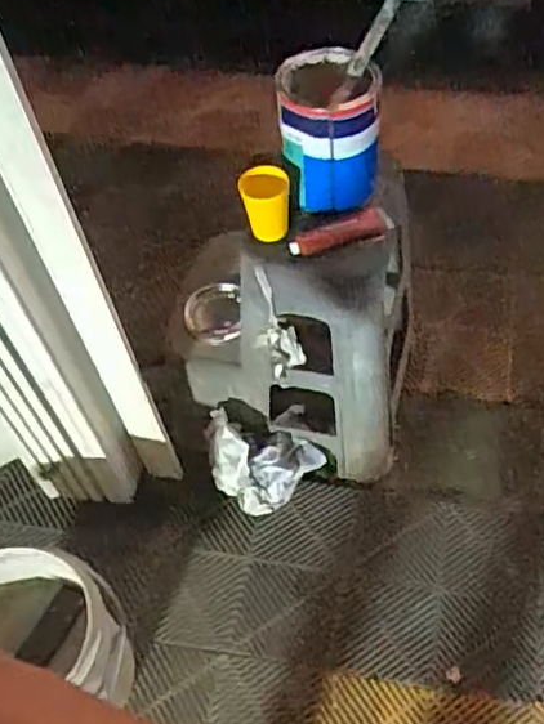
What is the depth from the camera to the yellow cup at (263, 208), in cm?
124.7
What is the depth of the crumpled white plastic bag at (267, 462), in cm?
159.8
